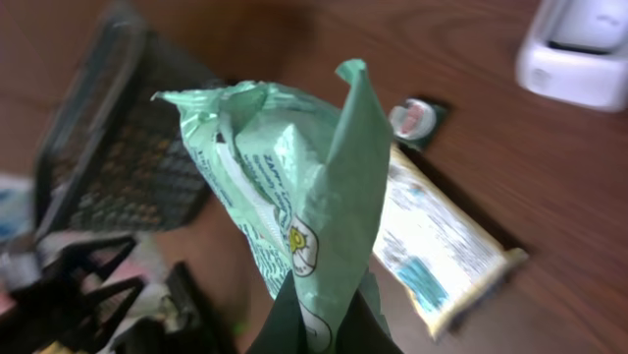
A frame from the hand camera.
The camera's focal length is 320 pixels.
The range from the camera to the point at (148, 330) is fifty-one centimetres.
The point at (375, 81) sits fifty-two centimetres from the camera.
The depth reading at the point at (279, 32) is seventy-two centimetres.
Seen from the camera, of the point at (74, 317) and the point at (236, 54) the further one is the point at (236, 54).
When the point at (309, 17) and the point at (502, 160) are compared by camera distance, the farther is the point at (309, 17).
